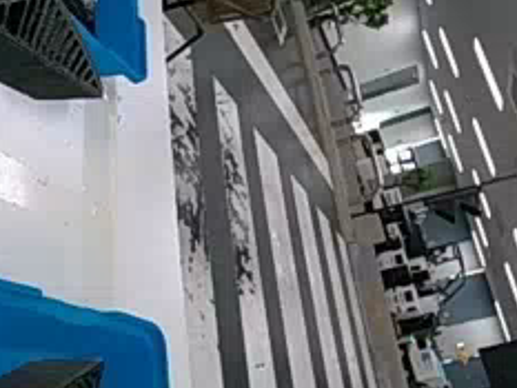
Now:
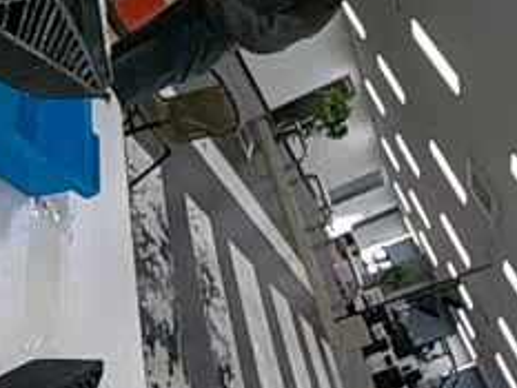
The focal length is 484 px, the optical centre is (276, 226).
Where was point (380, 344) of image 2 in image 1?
[393, 243]
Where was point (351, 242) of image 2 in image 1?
[377, 140]
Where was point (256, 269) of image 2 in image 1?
[279, 159]
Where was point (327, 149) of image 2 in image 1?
[364, 39]
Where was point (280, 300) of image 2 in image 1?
[300, 192]
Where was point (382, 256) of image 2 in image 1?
[407, 157]
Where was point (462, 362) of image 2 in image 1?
[471, 267]
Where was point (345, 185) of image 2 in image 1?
[378, 79]
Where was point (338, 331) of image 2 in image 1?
[353, 226]
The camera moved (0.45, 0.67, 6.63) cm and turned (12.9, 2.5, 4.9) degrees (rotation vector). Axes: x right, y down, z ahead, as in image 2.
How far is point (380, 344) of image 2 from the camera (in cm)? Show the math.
In image 1: (393, 243)
Lens distortion: small
Without the rotation = (393, 243) rotated by (-12.9, -2.5, -4.9) degrees = (380, 344)
Parallax in x = 380 - 380 = 0 px, too small to triangulate
Depth ≈ 947.3 cm
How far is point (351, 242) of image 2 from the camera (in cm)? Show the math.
In image 1: (377, 140)
Lens distortion: small
Without the rotation = (377, 140) rotated by (-12.9, -2.5, -4.9) degrees = (351, 243)
Parallax in y = 243 - 242 = 1 px, too small to triangulate
Depth ≈ 882.3 cm
